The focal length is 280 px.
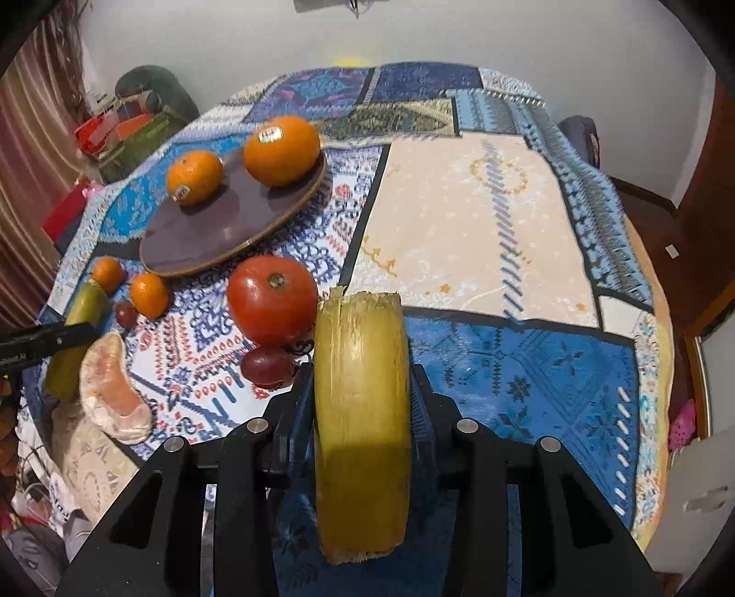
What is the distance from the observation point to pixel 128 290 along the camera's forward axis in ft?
0.67

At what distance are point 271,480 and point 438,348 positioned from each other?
0.10 m

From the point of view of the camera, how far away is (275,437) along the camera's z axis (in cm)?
7.3

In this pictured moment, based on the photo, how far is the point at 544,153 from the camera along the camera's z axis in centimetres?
26.5

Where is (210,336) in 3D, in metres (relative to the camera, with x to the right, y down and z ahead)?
(-0.094, 0.021, 0.161)

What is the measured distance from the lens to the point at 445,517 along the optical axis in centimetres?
9.6

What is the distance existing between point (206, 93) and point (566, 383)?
5.898ft

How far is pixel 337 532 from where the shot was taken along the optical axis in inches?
3.29

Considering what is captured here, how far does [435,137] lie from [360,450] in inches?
11.91

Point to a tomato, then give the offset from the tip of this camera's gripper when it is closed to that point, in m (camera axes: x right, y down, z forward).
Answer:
[272, 299], offset (-0.042, -0.039, 0.001)

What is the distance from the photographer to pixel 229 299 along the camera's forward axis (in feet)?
0.45

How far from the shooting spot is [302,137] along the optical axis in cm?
19.8

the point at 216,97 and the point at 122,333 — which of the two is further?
the point at 216,97

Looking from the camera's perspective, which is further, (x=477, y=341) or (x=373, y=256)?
(x=373, y=256)

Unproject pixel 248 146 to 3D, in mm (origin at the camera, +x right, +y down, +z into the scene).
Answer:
(-92, -131, 197)

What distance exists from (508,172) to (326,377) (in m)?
0.23

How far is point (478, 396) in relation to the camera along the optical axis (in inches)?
4.90

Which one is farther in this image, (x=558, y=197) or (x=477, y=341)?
(x=558, y=197)

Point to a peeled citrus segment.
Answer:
(115, 395)
